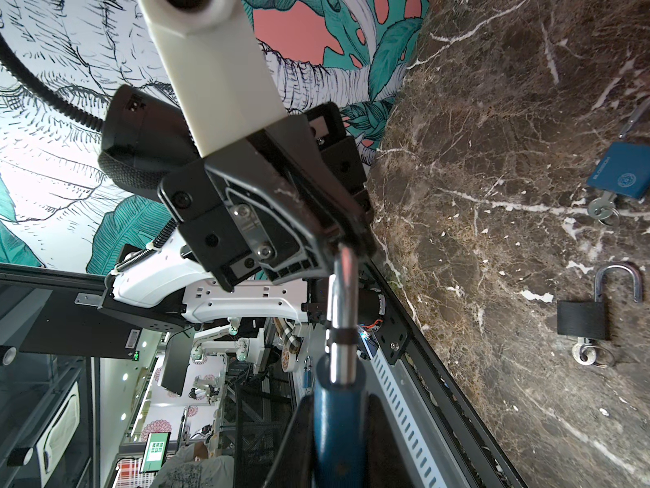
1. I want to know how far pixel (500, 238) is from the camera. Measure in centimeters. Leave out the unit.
30.8
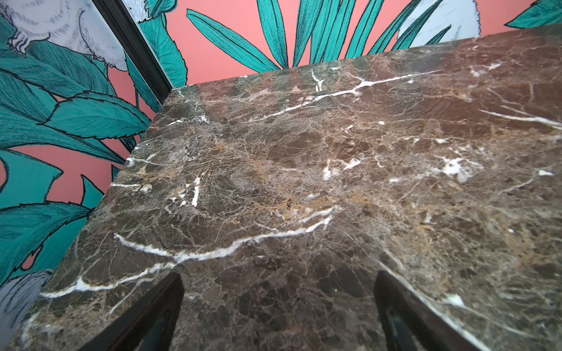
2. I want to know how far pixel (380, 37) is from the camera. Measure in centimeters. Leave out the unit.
35.9
